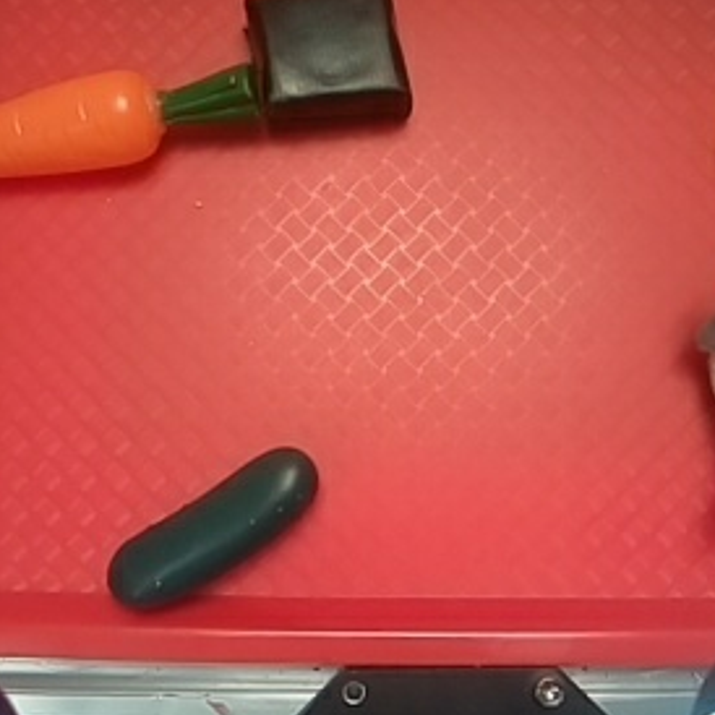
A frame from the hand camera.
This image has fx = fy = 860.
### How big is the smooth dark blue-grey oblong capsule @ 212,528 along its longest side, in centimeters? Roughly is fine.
8cm

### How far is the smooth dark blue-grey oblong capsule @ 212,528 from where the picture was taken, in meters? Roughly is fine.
0.28m

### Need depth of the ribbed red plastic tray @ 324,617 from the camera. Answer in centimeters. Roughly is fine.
28cm

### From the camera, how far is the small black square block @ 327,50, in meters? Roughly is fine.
0.29m

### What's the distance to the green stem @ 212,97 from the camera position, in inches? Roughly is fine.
11in

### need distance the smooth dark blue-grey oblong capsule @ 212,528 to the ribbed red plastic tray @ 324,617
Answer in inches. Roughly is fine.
2in

